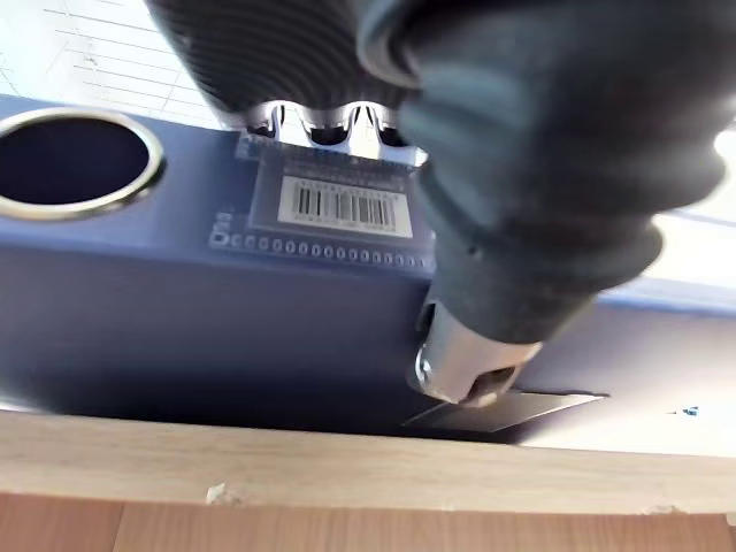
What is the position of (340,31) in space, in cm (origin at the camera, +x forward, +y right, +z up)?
(6.4, -0.7, 4.6)

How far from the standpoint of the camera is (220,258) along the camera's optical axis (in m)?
0.098

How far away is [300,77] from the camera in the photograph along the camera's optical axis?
0.079 meters

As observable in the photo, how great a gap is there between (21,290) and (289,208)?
7.8cm

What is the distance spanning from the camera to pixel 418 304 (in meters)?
0.114

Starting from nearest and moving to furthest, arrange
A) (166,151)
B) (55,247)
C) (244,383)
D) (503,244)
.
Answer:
(503,244) → (55,247) → (166,151) → (244,383)

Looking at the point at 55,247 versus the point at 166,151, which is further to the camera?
the point at 166,151

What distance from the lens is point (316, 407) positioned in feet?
0.501

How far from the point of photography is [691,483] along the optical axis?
0.123 meters

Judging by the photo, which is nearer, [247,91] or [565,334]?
[247,91]

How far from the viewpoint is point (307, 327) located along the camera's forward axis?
12.3 centimetres

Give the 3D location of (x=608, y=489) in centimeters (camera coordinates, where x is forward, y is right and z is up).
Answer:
(12.0, 8.0, -7.1)

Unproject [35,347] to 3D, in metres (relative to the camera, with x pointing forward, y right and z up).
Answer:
(0.120, -0.119, -0.022)

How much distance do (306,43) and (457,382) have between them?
96 mm

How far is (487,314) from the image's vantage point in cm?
8.1

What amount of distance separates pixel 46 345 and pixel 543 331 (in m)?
0.158

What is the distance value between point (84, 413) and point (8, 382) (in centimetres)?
3.3

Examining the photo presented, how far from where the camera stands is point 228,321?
0.385 ft

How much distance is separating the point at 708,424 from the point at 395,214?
190 mm

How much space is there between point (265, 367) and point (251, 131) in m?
0.084

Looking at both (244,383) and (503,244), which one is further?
(244,383)

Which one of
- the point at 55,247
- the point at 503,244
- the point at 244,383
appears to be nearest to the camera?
the point at 503,244

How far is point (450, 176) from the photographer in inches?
2.54
